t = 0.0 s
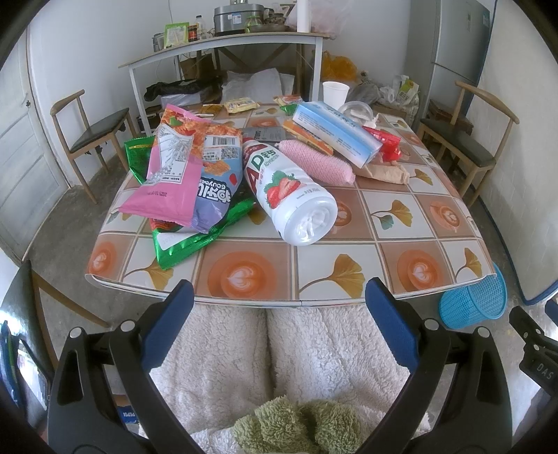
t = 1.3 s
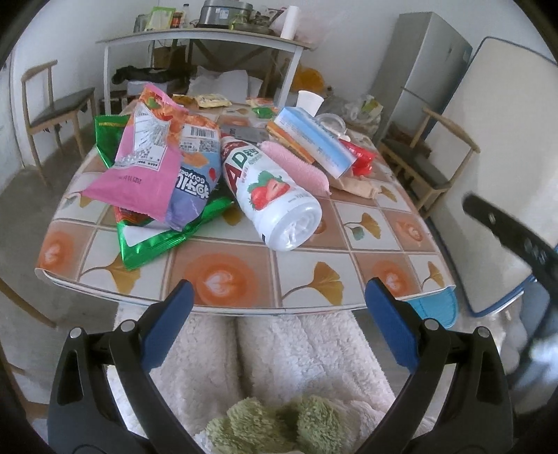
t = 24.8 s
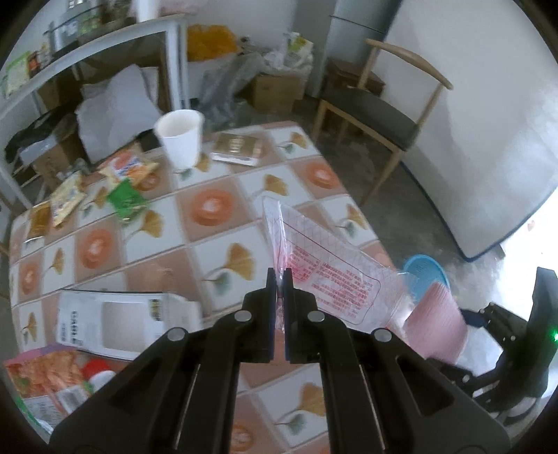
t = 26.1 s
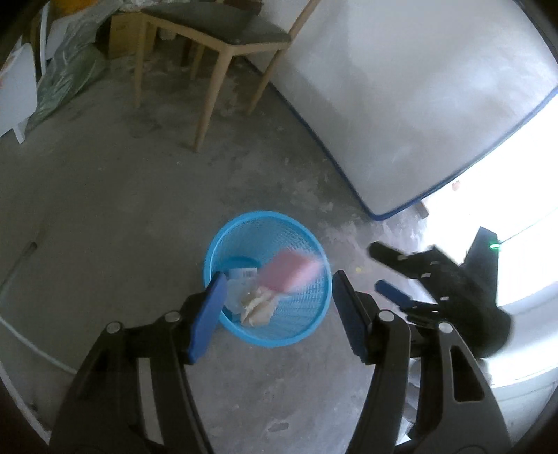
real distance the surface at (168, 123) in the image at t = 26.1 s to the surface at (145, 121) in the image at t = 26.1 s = 0.091 m
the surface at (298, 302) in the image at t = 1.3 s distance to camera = 0.188 m
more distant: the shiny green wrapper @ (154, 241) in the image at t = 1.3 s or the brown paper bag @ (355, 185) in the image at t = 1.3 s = The brown paper bag
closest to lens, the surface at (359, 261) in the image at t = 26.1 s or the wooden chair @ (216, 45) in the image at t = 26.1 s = The wooden chair @ (216, 45) in the image at t = 26.1 s
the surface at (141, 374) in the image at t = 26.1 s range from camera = 0.326 m
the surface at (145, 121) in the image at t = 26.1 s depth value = 0.594 m
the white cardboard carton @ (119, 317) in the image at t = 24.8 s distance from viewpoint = 0.169 m
